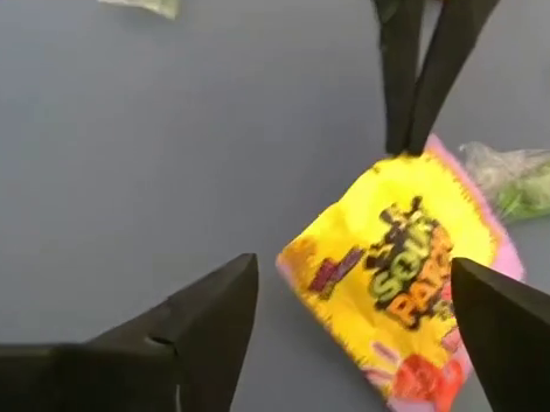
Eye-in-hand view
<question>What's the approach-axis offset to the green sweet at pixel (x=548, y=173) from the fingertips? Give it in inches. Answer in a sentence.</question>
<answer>For the fingertips to be even with the green sweet at pixel (x=548, y=173), the arm must advance 2.6 inches.</answer>
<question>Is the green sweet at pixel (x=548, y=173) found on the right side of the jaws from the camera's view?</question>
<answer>yes</answer>
